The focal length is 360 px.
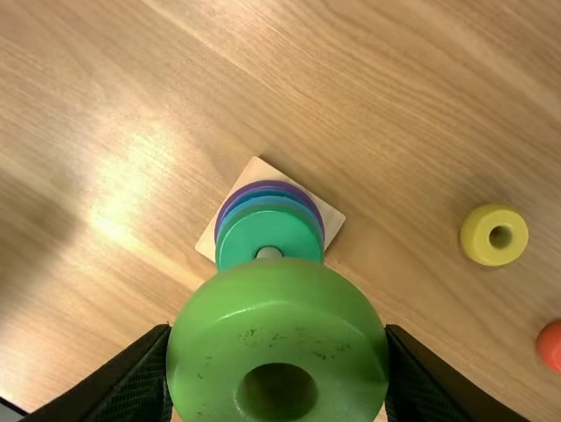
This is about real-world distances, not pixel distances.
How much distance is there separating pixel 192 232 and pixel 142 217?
0.041m

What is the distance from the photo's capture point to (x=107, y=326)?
11.47 inches

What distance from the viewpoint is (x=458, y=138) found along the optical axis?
0.909 ft

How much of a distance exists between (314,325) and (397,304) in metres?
0.248

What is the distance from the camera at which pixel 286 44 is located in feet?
0.869

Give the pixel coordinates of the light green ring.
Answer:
[269,327]

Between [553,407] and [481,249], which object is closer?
[481,249]

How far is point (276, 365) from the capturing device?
0.086 m

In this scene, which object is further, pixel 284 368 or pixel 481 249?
pixel 481 249

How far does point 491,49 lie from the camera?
10.56 inches

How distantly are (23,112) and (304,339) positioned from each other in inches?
11.77

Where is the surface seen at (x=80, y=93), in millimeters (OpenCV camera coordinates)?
(-152, -89, 267)

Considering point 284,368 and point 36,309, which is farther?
point 36,309

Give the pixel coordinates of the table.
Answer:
[430, 323]

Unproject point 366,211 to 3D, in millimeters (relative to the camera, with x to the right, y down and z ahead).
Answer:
(68, 0, 284)

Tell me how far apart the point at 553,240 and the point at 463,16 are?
0.633ft

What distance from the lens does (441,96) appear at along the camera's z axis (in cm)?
27.2

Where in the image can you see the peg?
[267, 252]

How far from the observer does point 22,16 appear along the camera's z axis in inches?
10.17

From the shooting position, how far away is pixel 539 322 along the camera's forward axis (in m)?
0.300
